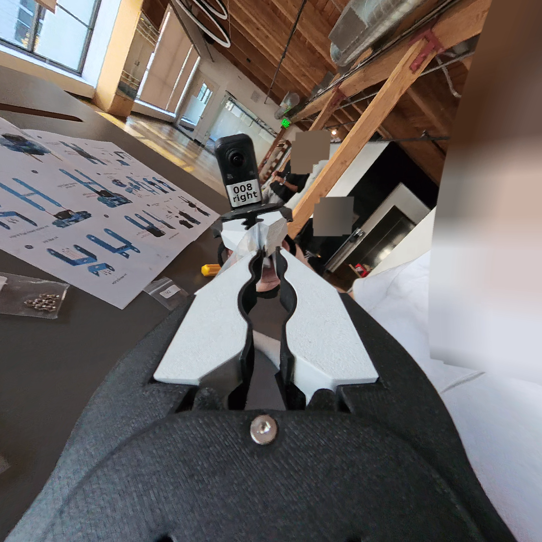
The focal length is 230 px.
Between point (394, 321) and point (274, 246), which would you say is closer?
point (274, 246)

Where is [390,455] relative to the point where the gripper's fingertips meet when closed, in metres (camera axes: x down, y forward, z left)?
(0.052, -0.107, -0.025)

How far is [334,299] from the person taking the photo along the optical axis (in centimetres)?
9.2

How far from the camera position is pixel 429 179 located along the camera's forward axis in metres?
4.96

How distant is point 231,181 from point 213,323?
0.24m

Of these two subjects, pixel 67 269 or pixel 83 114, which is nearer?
pixel 67 269

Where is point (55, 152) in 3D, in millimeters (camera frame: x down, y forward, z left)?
(-168, 321, 304)

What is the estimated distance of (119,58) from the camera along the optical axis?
14.743 feet

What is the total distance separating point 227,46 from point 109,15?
339.8 cm

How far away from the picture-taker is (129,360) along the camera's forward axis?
69mm

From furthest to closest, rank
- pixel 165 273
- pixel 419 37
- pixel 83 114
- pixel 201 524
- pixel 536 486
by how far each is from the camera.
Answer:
pixel 419 37 > pixel 83 114 > pixel 165 273 > pixel 536 486 > pixel 201 524

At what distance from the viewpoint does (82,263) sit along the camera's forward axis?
220 millimetres

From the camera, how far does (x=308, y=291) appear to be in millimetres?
97

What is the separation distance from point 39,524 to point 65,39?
6.72 meters

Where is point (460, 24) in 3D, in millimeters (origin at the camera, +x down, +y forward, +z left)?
(-1885, 1737, -1448)

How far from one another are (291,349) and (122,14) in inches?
271.71

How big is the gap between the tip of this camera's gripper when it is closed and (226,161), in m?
0.17

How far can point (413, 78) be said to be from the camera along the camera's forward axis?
7.059 ft

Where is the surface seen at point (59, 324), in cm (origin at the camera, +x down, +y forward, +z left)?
(3.9, 16.7, 15.6)

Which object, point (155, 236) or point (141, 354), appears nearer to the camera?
point (141, 354)

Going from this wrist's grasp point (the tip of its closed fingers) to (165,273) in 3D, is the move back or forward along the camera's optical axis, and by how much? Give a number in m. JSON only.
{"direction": "forward", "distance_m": 0.127}

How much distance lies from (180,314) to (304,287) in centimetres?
5.1

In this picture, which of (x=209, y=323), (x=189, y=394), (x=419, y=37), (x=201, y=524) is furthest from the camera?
(x=419, y=37)

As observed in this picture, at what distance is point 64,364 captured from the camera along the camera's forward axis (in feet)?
0.49

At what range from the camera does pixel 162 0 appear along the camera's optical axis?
15.228 ft

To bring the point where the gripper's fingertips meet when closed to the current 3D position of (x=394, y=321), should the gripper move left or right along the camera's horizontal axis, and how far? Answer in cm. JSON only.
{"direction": "right", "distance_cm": 16.2}

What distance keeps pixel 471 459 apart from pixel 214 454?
0.24 m
